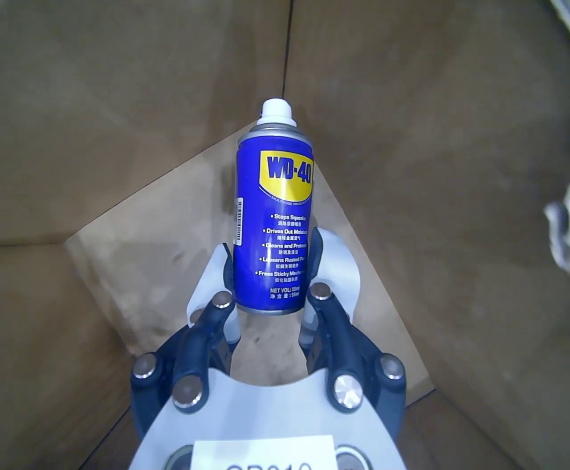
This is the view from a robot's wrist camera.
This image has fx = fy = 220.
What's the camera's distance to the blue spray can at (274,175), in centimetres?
10.0 cm.
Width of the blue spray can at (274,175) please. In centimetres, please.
3.8 cm.
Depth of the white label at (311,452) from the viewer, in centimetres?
4.9 cm.
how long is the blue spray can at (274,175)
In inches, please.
4.2 in.
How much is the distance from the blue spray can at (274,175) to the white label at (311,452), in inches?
3.7 in.
